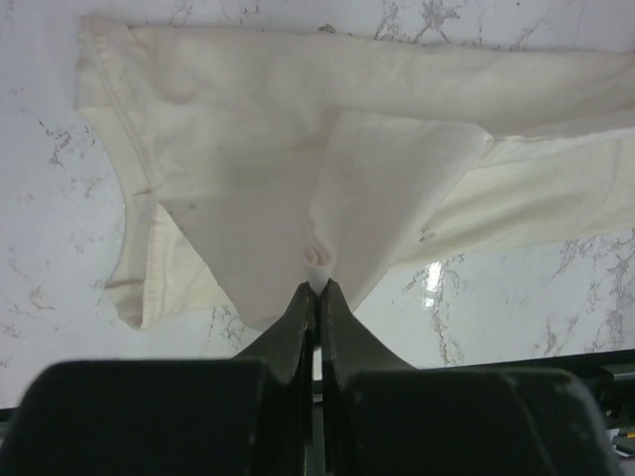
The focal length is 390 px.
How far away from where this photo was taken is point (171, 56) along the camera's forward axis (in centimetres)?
26.4

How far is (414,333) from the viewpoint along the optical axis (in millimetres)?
397

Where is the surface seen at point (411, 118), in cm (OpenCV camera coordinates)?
(7.4, -10.1, 32.4)

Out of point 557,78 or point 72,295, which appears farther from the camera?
point 557,78

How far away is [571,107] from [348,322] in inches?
15.31

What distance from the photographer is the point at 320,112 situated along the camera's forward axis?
304mm

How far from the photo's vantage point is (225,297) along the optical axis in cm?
32.9

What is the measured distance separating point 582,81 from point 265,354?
16.77 inches

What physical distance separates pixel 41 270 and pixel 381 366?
303 mm

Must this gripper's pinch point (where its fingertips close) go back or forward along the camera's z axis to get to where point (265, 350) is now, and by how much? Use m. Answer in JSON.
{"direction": "back", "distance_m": 0.067}

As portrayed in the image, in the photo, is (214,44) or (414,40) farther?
(414,40)

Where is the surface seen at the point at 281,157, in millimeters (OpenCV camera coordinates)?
(-33, -64, 304)

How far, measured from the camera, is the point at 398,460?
0.098 ft

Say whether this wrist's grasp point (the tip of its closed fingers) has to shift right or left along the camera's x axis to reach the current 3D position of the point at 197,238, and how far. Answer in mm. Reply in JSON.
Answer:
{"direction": "left", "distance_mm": 92}

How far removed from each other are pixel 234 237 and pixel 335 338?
214 mm

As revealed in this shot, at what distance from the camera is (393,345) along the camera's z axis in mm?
394

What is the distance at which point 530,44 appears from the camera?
34.4 cm

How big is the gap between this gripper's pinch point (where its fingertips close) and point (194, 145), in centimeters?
18.5

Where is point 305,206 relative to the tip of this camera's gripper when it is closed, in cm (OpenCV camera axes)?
(-1.2, -4.4, 14.8)

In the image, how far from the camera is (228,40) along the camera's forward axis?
27.1cm

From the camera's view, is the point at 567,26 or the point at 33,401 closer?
the point at 33,401

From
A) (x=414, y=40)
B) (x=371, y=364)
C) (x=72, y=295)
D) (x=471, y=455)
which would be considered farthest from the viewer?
(x=414, y=40)

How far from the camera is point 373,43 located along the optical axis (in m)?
0.30

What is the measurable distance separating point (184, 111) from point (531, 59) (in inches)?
11.91

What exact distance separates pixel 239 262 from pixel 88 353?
148 mm

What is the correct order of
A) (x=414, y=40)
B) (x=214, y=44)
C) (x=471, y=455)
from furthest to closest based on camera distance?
(x=414, y=40), (x=214, y=44), (x=471, y=455)

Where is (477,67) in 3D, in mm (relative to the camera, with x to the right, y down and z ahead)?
(133, -148, 333)
